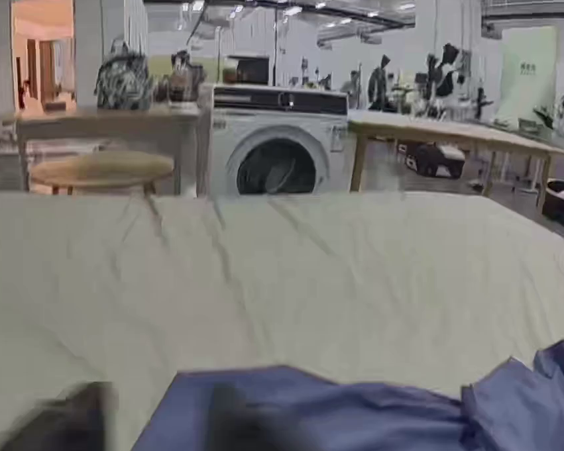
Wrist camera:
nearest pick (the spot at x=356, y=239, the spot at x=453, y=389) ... spot at x=453, y=389
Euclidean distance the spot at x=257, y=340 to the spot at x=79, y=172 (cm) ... 147
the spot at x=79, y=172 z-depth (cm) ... 156
